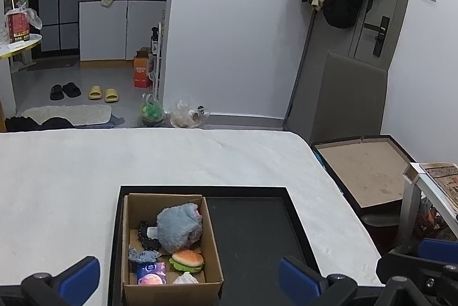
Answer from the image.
[INFO] the small grey-blue toy at (178, 225) span across: 0.076 m.
[INFO] farther item, the large cardboard box at (138, 207) vs the black tray at (256, 223): The black tray.
[INFO] depth reading for the small grey-blue toy at (178, 225): 0.469 m.
